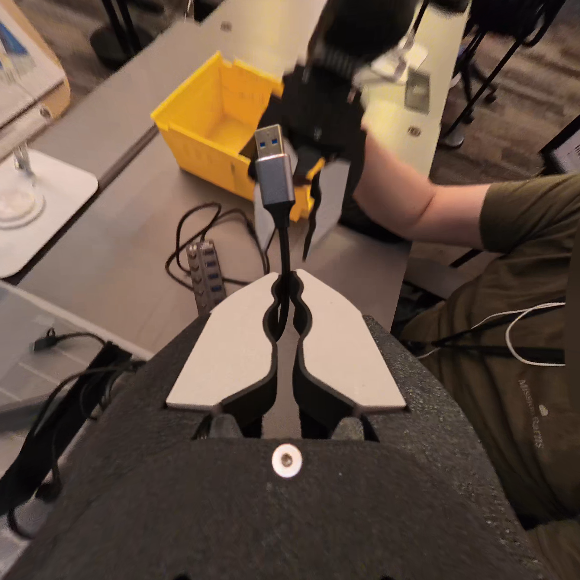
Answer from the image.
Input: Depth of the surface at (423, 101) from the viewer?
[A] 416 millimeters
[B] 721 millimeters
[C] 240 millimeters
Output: [B]
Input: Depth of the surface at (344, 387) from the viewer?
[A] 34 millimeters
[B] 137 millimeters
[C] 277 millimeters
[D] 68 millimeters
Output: [D]
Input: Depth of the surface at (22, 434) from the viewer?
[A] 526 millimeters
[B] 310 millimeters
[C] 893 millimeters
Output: [B]
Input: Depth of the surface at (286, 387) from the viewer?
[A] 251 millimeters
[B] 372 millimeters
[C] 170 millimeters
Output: [B]
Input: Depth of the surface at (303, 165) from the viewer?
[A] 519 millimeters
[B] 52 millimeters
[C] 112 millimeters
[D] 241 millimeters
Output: [D]
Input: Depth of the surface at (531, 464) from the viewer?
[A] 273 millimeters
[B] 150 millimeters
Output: [A]
